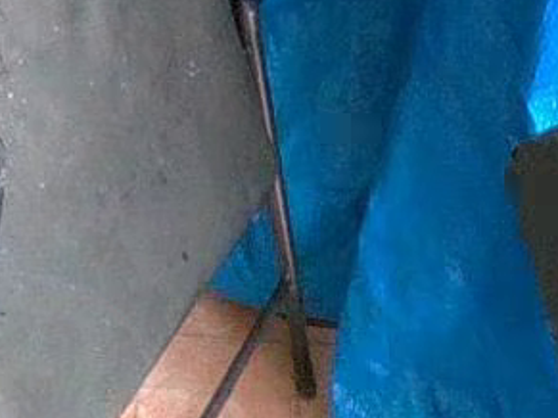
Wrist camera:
Question: Figure out whether pixel <150, 129> or pixel <33, 119> is nearer the camera.
Answer: pixel <33, 119>

Question: Now find how far pixel <33, 119> is from pixel <238, 219>. In mm, please. Leave out the unit.
Answer: 264

Question: Quick one: depth of pixel <37, 290> in mm? Leave out the unit.
Answer: 458

Question: Calculate the distance from pixel <150, 129> to pixel <8, 413>. In mm, please. Leave out the unit.
Answer: 211

